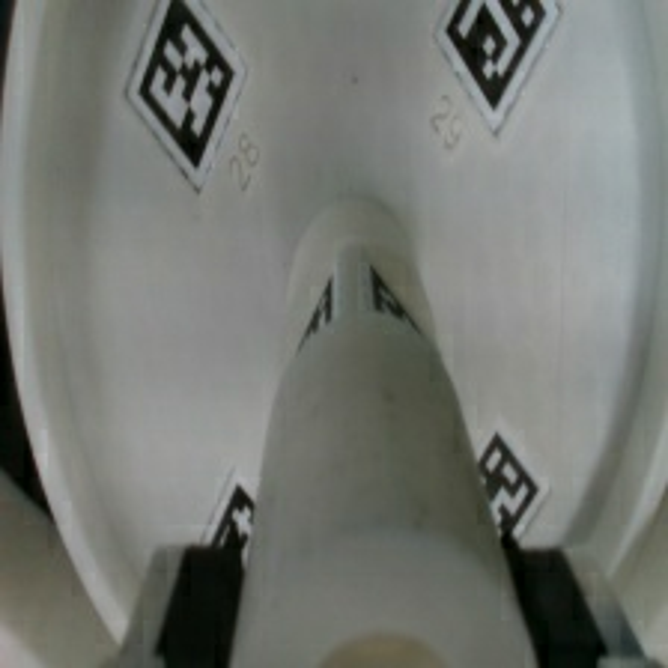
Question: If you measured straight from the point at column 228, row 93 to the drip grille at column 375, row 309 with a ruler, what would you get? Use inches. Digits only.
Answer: no drip grille in view

Question: Is the tagged disc at column 314, row 105 nearer than 10 inches to the camera or not?
Answer: yes

Question: Depth to the point at column 505, row 138, please. Use inches. Digits only.
Answer: 5.5

